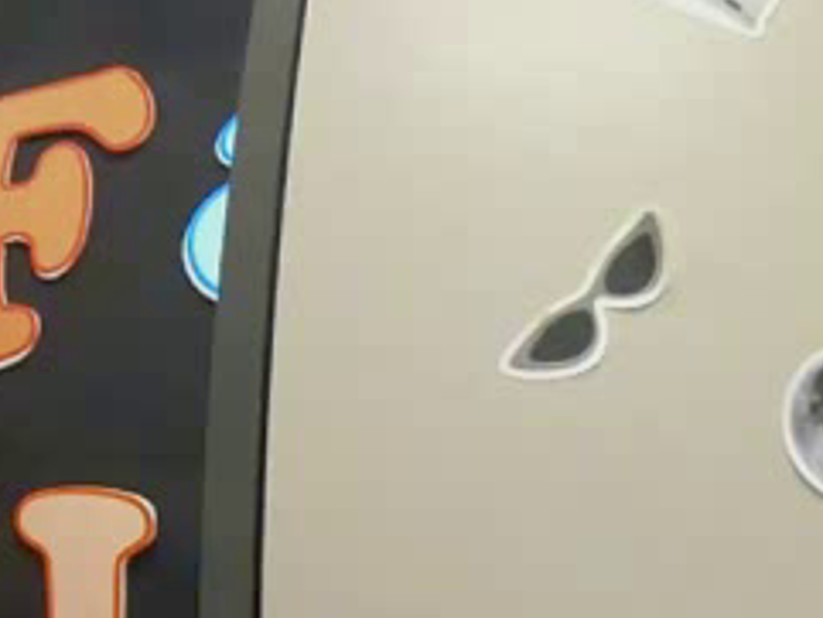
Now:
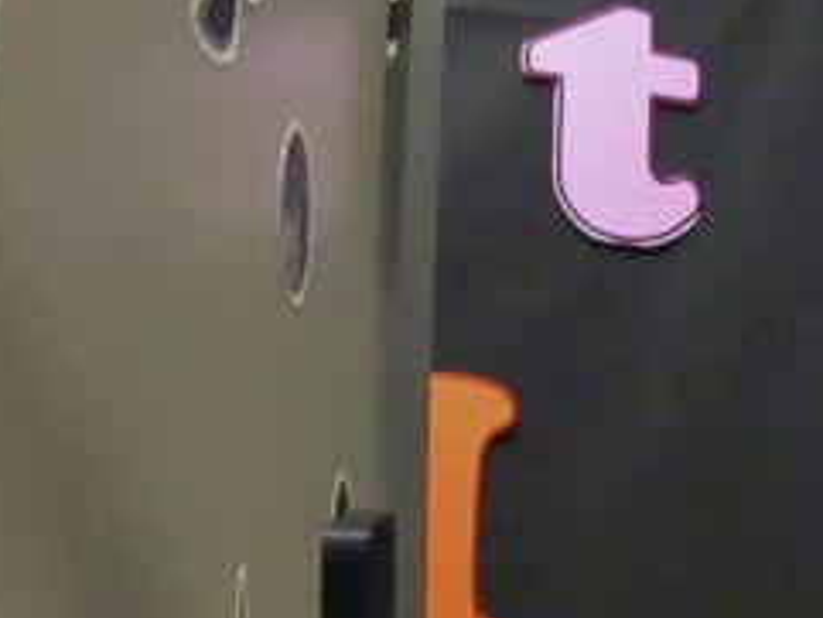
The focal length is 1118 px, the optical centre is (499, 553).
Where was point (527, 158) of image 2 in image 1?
out of view
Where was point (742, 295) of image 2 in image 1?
out of view
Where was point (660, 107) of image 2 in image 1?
out of view
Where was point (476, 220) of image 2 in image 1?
out of view
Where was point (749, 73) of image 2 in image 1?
out of view
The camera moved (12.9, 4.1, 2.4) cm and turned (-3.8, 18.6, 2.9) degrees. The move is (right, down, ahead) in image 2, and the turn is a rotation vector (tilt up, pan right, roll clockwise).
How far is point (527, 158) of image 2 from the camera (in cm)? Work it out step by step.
In image 1: out of view, so can't triangulate
Depth by eye ≈ 87.8 cm
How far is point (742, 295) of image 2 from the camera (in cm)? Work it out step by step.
In image 1: out of view, so can't triangulate
Depth by eye ≈ 92.4 cm
